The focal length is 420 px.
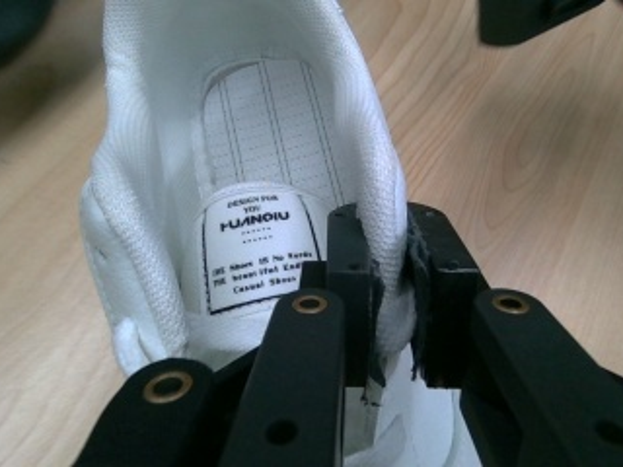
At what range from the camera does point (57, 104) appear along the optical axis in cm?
20.1

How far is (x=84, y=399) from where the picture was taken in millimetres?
165

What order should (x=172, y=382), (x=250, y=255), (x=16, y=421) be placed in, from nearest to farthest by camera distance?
1. (x=172, y=382)
2. (x=250, y=255)
3. (x=16, y=421)

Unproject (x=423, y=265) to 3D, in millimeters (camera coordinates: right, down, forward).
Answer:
(23, 6, 84)

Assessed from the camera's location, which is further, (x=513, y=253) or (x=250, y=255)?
(x=513, y=253)

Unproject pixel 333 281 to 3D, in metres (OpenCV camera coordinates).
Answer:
(0.004, 0.009, 0.080)

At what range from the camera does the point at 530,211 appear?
9.45 inches

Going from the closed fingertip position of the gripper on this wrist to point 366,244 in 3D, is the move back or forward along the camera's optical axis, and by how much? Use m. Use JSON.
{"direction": "back", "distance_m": 0.020}

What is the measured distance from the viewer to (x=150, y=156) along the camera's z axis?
0.116 meters

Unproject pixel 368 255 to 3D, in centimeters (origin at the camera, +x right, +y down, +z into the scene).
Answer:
(1.2, 0.5, 8.6)

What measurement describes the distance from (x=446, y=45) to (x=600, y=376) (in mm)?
261

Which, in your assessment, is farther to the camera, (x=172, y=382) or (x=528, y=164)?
(x=528, y=164)

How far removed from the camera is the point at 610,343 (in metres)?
0.224

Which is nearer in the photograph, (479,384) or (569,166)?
(479,384)

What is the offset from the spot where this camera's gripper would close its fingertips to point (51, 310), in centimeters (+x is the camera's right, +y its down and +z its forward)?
(-12.0, 2.8, 6.3)

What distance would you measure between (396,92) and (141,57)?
6.22 inches

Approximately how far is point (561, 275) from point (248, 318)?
20.0 centimetres

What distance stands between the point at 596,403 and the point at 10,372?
0.188 metres

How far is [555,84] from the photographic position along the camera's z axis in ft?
0.917

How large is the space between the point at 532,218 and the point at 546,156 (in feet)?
0.157

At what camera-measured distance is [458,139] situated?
0.804ft

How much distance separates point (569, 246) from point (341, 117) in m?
0.195

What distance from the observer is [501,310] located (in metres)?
0.070

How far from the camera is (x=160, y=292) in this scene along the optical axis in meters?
0.101

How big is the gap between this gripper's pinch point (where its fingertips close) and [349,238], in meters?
0.020

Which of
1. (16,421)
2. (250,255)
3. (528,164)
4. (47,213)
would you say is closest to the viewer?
(250,255)

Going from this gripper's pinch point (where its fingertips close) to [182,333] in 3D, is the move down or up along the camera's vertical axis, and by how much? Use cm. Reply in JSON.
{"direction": "down", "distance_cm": 2.2}
